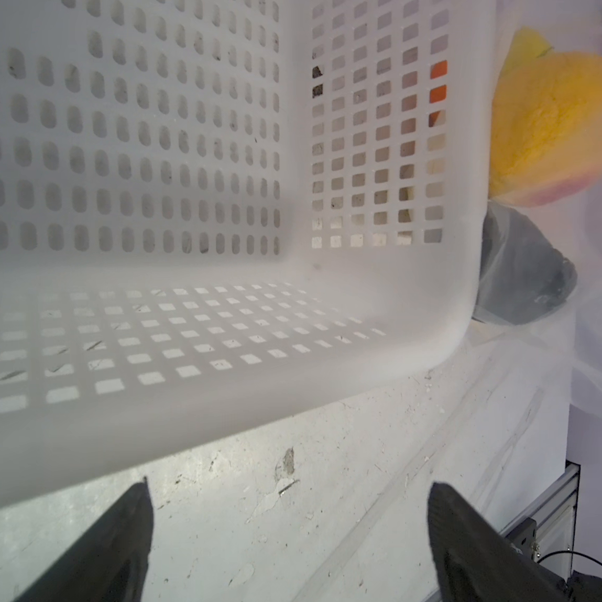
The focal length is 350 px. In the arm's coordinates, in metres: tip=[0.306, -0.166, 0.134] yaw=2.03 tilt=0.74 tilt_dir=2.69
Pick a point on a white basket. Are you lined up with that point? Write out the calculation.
White basket: pixel (142, 209)
Spot straight below the gripper: (162, 399)
Error right in the image ≈ -0.009 m
Error up in the image ≈ 0.092 m
Image right, in the arm's axes = (cos(yaw), sin(yaw)) = (cos(2.03), sin(2.03)) = (-0.443, 0.896)
Image up, in the arm's axes = (-sin(yaw), cos(yaw)) = (-0.896, -0.443)
Move = error right × image right + error up × image up = -0.009 × (-0.443, 0.896) + 0.092 × (-0.896, -0.443) = (-0.078, -0.049) m
New position = tip + move = (0.306, -0.166) + (-0.078, -0.049) = (0.228, -0.215) m
Distance to move = √((-0.078)² + (-0.049)²) = 0.092 m
Lined up (within 0.02 m)? 0.092 ≥ 0.02, so no
